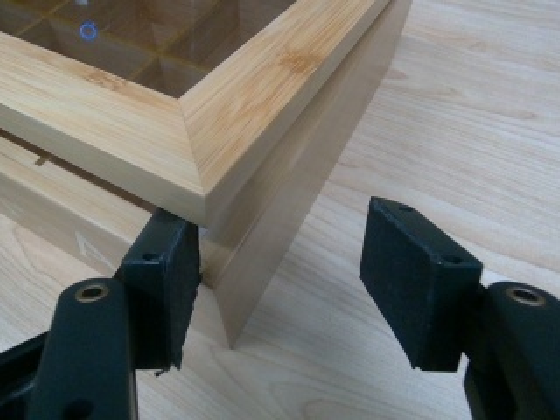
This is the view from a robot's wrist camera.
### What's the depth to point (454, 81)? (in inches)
10.8 inches

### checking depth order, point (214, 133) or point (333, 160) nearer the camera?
point (214, 133)

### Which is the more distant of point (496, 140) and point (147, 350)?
point (496, 140)

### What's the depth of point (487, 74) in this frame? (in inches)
11.1 inches

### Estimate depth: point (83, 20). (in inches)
7.6 inches

